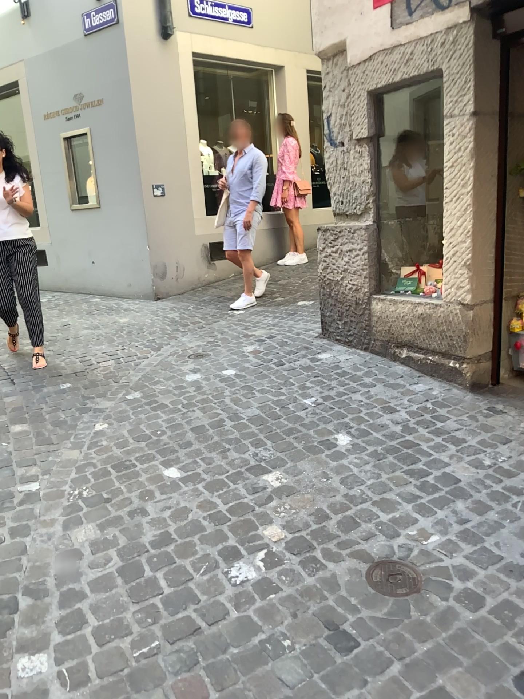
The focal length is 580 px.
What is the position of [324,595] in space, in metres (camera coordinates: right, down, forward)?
(0.20, 0.79, 1.85)

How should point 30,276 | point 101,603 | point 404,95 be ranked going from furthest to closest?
point 30,276 → point 404,95 → point 101,603

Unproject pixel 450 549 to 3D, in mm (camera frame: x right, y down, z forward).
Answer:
(653, 702, 2027)

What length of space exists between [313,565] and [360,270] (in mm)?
2342

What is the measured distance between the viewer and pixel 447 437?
2811 millimetres

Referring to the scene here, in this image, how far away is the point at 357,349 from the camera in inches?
159

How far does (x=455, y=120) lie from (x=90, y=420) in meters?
2.57

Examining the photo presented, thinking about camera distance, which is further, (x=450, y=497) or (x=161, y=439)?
(x=161, y=439)

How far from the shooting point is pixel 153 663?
5.33ft

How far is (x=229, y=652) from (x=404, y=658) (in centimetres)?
49

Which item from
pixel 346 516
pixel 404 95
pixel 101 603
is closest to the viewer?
pixel 101 603

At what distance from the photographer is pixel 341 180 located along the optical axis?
3924 mm

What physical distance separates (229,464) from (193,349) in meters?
1.83

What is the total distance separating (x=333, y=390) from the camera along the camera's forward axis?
3.41 meters

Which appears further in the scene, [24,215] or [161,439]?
[24,215]

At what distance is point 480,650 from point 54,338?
4.24m

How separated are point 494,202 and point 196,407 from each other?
78.4 inches

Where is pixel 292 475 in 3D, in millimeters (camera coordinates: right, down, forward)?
(128, 562, 2559)

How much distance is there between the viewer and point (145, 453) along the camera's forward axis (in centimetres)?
282

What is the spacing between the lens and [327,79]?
3.78 meters

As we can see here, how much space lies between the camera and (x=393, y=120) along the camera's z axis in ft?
12.3

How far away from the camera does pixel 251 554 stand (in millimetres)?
2061

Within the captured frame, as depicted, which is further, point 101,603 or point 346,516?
point 346,516
